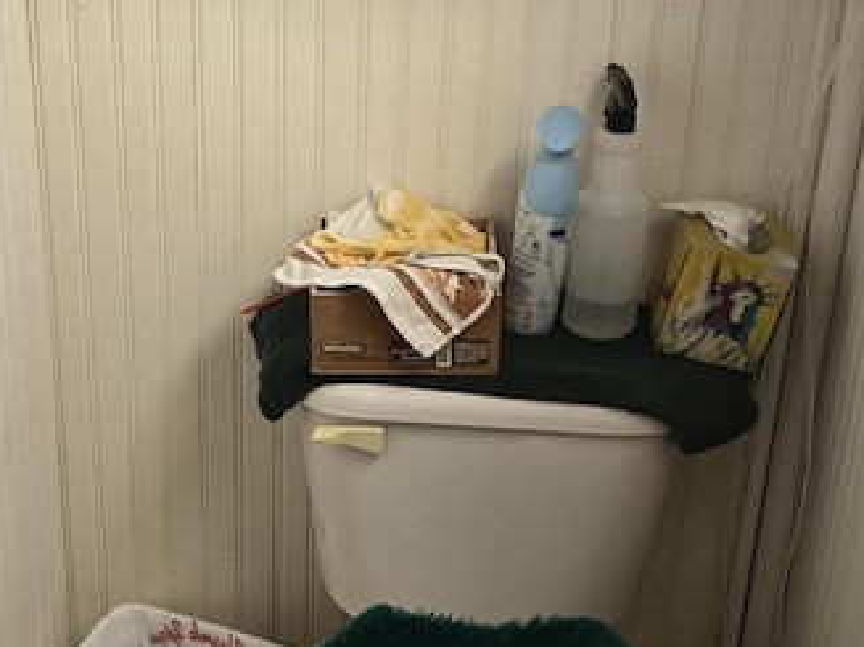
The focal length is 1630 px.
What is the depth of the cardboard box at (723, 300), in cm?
171.7
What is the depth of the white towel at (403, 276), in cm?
165.8
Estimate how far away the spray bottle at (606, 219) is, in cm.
173.3
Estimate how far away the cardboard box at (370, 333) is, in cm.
168.3
